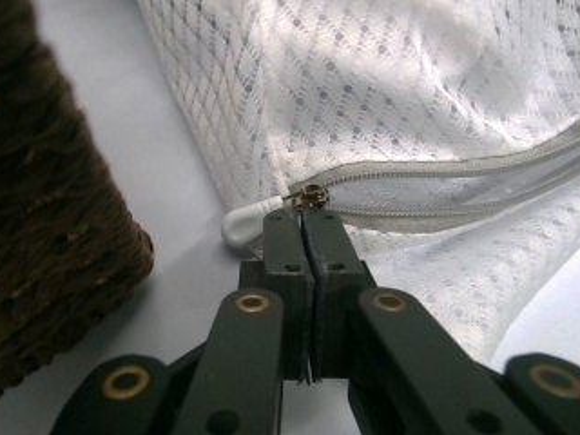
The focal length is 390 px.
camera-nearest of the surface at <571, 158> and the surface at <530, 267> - the surface at <530, 267>
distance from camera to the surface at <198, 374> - 2.1 inches
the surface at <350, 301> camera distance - 3.0 inches
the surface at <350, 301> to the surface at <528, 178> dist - 4.6 inches
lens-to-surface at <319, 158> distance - 4.7 inches
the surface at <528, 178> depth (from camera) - 6.2 inches
